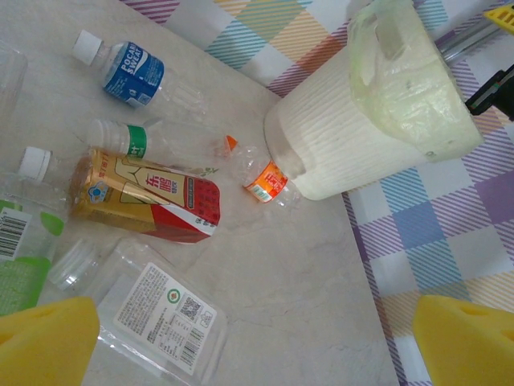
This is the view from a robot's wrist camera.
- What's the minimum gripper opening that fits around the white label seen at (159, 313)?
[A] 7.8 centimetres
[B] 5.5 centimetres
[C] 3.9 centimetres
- B
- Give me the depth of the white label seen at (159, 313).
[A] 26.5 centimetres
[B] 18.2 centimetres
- A
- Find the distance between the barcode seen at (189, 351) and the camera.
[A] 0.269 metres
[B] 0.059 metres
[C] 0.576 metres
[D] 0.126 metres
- A
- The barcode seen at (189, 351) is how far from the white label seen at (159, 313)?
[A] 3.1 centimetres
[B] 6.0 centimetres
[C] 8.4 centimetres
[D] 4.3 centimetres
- D
